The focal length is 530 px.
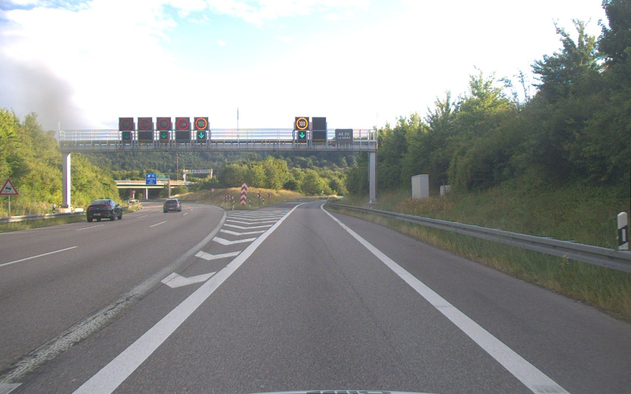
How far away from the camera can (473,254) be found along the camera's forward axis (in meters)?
14.2

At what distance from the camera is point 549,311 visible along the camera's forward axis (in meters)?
7.52

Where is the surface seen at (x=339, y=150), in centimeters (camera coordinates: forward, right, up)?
(5250, 190, 405)

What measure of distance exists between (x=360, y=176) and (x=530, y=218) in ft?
199

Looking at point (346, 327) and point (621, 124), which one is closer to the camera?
point (346, 327)

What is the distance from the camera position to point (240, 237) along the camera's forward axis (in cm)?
2013

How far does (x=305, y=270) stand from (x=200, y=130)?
4253 cm

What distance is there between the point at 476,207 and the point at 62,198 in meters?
45.1

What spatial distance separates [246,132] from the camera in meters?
53.1

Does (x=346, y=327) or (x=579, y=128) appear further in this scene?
(x=579, y=128)

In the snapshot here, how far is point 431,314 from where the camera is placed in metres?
7.28

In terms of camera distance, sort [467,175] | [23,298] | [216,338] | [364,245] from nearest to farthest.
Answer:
1. [216,338]
2. [23,298]
3. [364,245]
4. [467,175]

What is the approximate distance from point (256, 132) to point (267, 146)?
5.46ft

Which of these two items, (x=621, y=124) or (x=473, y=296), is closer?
(x=473, y=296)

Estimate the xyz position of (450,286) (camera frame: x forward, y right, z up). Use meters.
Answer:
(9.51, 2.33, -1.58)

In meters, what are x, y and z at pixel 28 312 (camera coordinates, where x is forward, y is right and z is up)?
(6.97, -3.83, -1.49)

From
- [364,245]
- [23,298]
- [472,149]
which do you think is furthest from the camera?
[472,149]

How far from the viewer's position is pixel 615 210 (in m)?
15.8

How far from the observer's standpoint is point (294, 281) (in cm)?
991

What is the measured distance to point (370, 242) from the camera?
61.6 feet

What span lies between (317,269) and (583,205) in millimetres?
9453

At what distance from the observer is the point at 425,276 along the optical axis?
1061 centimetres

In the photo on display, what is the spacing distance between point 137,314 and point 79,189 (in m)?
63.7
